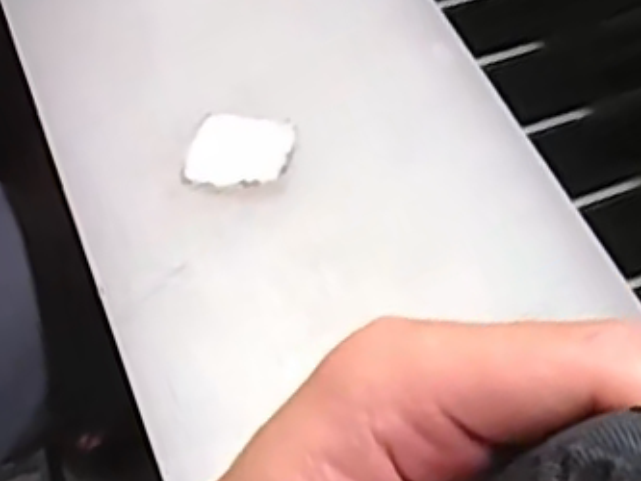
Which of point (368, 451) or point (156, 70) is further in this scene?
point (156, 70)

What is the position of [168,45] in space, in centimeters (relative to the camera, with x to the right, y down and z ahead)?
(-8.7, -11.2, 64.2)

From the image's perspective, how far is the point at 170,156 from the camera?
23.56 inches

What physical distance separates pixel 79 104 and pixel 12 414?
26.1 centimetres

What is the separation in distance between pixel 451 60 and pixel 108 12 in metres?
0.204

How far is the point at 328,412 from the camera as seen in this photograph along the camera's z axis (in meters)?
0.209

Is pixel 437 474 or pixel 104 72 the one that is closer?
pixel 437 474

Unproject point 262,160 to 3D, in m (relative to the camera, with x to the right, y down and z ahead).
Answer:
(-0.030, -0.042, 0.587)

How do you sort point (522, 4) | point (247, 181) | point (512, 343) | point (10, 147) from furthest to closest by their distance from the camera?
point (10, 147), point (522, 4), point (247, 181), point (512, 343)

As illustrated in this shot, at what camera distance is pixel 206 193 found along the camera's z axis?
581 millimetres

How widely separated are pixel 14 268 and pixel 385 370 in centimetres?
60.2

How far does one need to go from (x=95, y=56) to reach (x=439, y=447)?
1.615 feet

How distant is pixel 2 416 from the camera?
78.6 cm

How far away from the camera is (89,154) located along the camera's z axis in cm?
60.9

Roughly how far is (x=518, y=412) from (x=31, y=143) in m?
0.749

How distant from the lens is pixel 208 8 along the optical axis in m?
0.651

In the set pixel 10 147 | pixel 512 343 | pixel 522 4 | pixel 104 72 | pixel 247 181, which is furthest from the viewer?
pixel 10 147

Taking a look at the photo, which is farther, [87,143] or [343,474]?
[87,143]

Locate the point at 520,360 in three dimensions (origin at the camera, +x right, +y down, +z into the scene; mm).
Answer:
(36, 22, 198)

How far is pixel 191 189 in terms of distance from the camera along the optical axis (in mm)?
585

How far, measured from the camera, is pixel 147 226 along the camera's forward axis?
572 millimetres

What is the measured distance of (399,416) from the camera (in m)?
0.205

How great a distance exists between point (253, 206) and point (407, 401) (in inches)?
14.96
